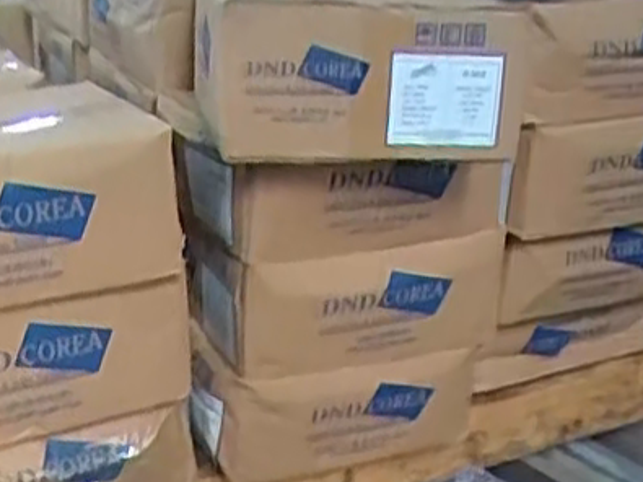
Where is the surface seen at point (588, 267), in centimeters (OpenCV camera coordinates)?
(32.2, 3.2, 128.4)

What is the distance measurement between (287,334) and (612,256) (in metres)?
0.472

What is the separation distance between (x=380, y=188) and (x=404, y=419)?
0.977ft

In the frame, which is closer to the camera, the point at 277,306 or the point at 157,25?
the point at 277,306

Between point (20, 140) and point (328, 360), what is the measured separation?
0.378 m

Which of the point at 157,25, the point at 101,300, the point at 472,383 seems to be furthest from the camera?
the point at 472,383

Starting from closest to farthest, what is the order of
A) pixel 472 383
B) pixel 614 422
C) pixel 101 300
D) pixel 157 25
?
pixel 101 300 → pixel 157 25 → pixel 472 383 → pixel 614 422

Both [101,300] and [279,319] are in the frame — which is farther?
[279,319]

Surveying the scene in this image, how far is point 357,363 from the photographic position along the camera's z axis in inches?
42.67

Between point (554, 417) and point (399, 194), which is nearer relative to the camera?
point (399, 194)

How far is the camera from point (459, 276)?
3.769 feet

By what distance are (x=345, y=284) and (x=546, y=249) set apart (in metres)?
0.286

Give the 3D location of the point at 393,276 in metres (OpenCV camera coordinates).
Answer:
(0.072, 0.035, 1.066)

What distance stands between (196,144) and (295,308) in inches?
7.45

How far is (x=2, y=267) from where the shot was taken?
83.3cm

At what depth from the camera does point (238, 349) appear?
103.4 cm

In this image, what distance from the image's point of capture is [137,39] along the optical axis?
119.1 cm

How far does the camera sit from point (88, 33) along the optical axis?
1.322m

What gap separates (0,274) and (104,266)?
0.285 feet

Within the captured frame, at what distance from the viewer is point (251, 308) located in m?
1.008

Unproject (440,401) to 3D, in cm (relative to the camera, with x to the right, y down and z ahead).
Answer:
(13.4, 18.1, 119.2)

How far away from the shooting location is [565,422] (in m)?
1.397

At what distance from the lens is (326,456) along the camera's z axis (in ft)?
3.728
